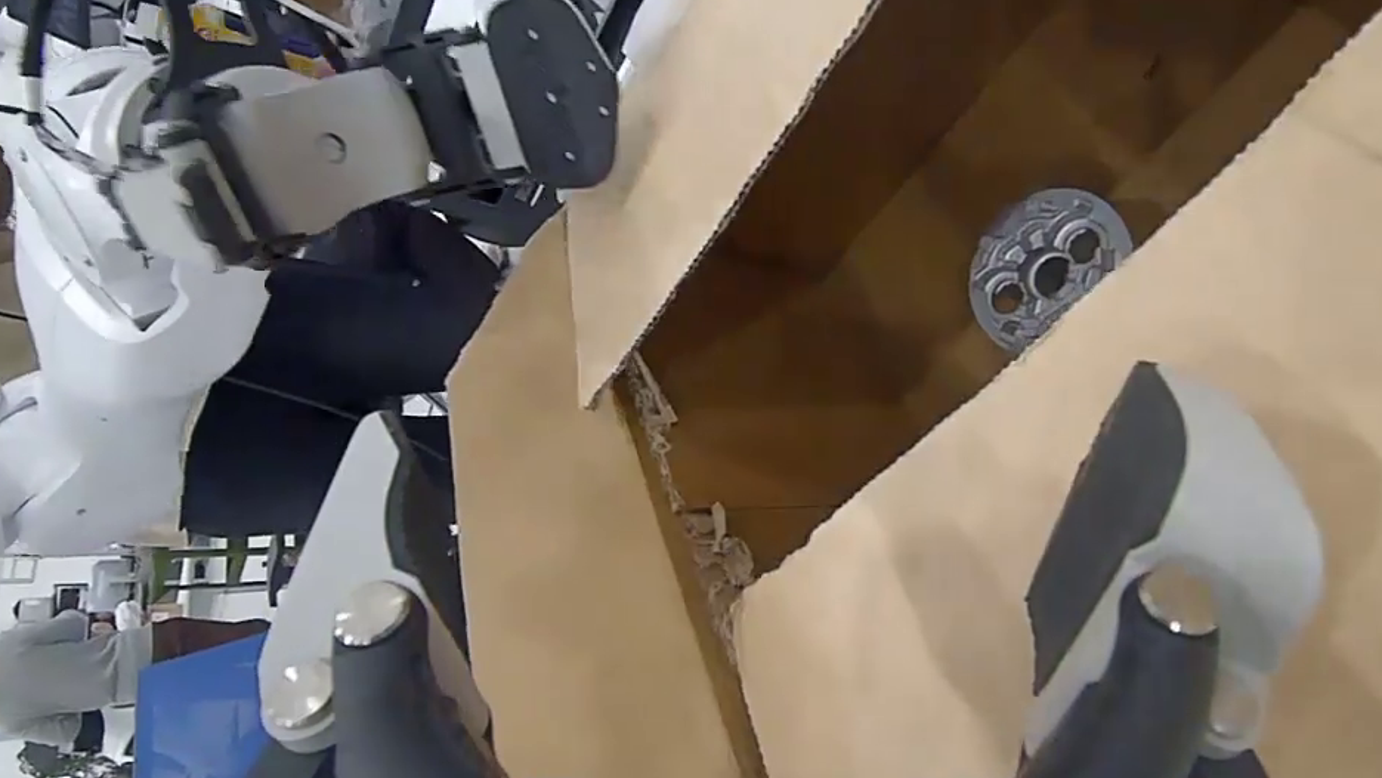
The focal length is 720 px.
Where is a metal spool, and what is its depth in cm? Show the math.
Pixel: (1048, 246)
Edges: (976, 317), (1103, 201)
Apparent span = √((1103 − 976)² + (317 − 201)²) = 172 px
Physical span ≈ 6.1 cm
Depth = focal length × physical span / apparent span = 720 × 6.1 / 172 = 25.5 cm
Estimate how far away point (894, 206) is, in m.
0.358
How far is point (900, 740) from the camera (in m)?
0.152
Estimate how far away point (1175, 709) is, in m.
0.064
